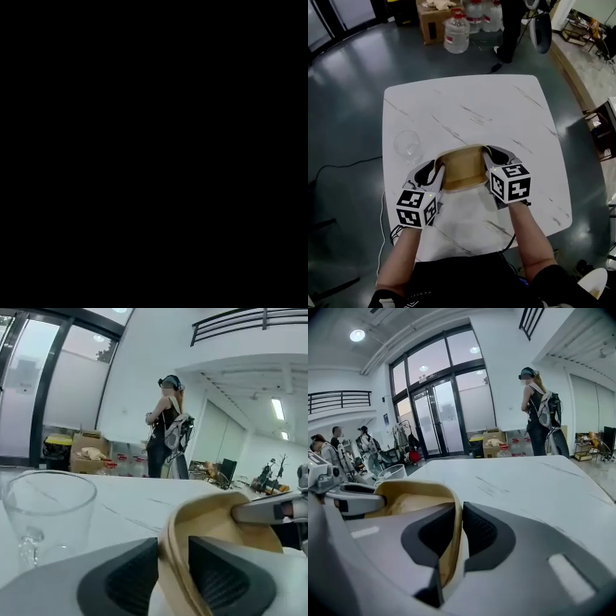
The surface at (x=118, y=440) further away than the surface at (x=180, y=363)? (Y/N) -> N
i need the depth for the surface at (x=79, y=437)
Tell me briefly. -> I'd say 1.88m.
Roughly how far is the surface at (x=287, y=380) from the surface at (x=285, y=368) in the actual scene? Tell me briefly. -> About 0.31m, straight-line.
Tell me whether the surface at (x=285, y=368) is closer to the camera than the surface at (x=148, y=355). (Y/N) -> Y
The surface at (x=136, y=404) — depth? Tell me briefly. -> I'd say 2.46m.
